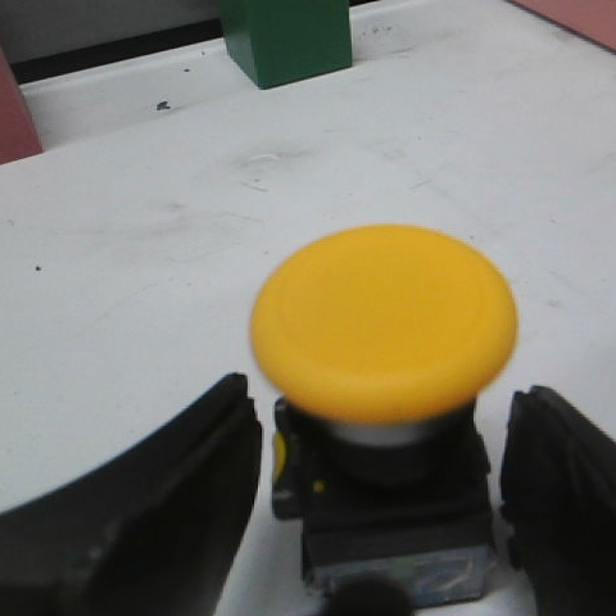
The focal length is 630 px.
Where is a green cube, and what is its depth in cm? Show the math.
Location: (284, 41)
Edge pixels: (226, 44), (350, 44)
Apparent size = 350 - 226 = 124 px
Real size ≈ 6.1 cm
Distance = focal length × real size / apparent size = 630 × 6.1 / 124 = 31.0 cm
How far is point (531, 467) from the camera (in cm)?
10.6
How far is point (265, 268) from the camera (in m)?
0.204
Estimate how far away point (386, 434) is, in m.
0.093
